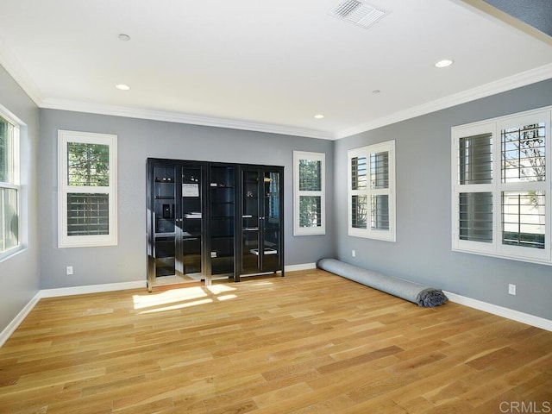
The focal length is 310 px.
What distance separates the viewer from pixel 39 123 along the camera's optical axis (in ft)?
13.7

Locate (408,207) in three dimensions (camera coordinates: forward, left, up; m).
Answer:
(4.71, -2.03, -0.01)

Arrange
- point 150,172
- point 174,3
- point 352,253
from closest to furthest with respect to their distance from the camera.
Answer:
1. point 174,3
2. point 150,172
3. point 352,253

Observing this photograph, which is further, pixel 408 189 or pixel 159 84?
pixel 408 189

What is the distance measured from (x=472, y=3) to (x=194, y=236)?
4341 mm

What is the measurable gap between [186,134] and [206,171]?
2.51ft

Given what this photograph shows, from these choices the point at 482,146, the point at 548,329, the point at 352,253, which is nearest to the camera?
the point at 548,329

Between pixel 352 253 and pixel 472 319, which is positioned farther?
pixel 352 253

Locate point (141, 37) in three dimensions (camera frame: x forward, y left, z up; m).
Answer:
(2.62, 1.14, 1.45)

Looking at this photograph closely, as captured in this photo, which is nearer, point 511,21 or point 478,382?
point 511,21

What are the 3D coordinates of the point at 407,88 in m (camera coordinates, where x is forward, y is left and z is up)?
(3.79, -1.62, 1.46)

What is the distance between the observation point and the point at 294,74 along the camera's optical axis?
3.39 metres

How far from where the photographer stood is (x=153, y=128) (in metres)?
4.80

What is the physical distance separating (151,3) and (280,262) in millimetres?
4157

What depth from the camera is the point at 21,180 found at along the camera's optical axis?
11.8ft

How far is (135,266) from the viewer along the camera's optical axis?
15.4 feet

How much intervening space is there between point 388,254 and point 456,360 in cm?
252

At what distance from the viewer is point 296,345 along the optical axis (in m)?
2.85

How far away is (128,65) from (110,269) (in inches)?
115

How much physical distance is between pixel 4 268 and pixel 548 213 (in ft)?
17.7

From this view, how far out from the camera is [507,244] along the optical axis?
3.47 metres

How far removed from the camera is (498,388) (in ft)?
7.20

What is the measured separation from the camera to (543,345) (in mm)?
2836
